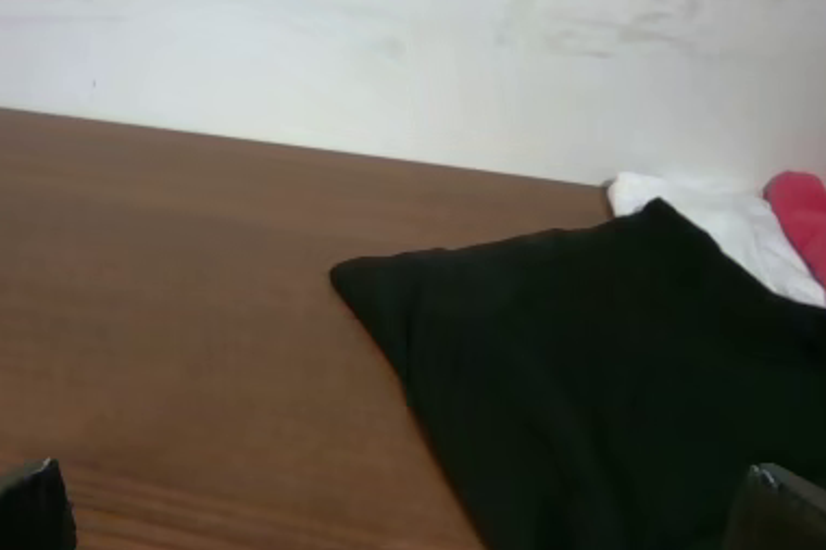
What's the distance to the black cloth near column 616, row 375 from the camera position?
38.7 centimetres.

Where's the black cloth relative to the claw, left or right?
Right.

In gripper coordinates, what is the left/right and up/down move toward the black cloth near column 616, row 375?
Right: 11.7 centimetres, then down: 15.8 centimetres.

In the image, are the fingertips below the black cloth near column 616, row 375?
Yes.

